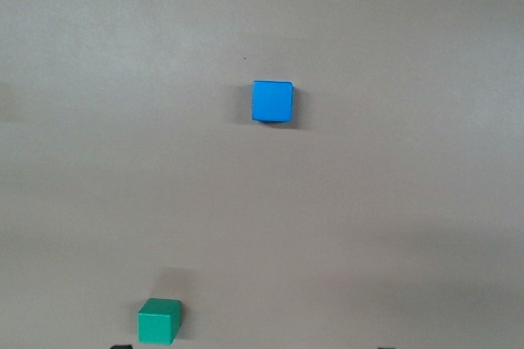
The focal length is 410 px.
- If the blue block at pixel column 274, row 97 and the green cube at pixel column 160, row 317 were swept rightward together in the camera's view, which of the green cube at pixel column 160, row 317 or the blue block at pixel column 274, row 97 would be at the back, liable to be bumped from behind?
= the green cube
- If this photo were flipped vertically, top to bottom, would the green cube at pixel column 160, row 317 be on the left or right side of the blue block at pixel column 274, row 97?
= left
